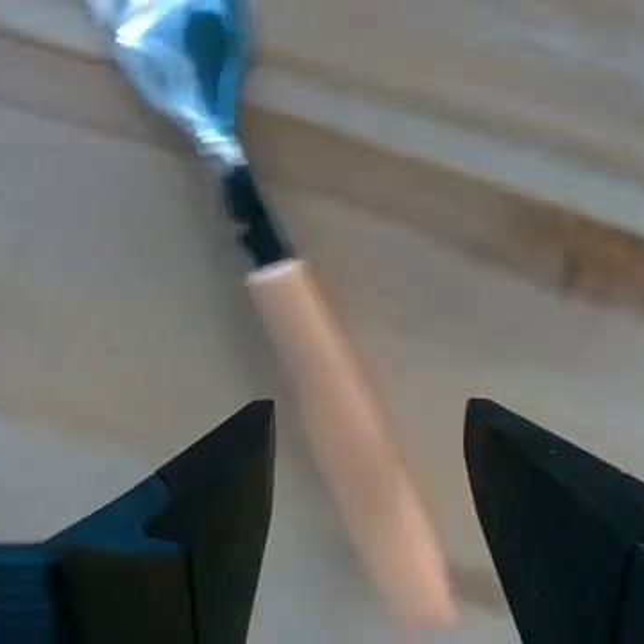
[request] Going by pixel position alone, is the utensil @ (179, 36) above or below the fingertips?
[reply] In the shot, the utensil @ (179, 36) is above the fingertips.
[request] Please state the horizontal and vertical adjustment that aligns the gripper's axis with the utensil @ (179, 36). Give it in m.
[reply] The alignment correction needed for the utensil @ (179, 36) in the end effector's frame is 0.034 metres to the left and 0.068 metres up.
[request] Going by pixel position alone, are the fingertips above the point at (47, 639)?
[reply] Yes.
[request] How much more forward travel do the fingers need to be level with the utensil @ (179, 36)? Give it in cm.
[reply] The gripper's remaining advance to be level with the utensil @ (179, 36) is 1.1 centimetres.
